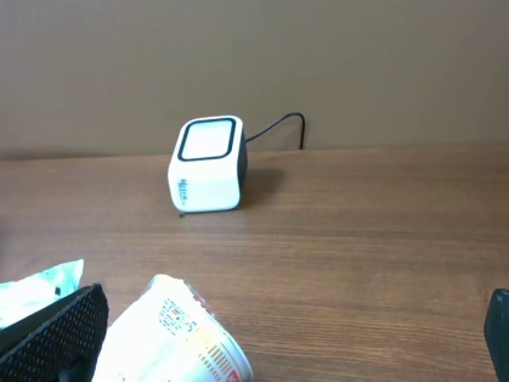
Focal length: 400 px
| the white barcode scanner along-axis offset from the jaw tips | 365 millimetres. |
| TCP lateral offset to the white barcode scanner | Left 112 millimetres. |
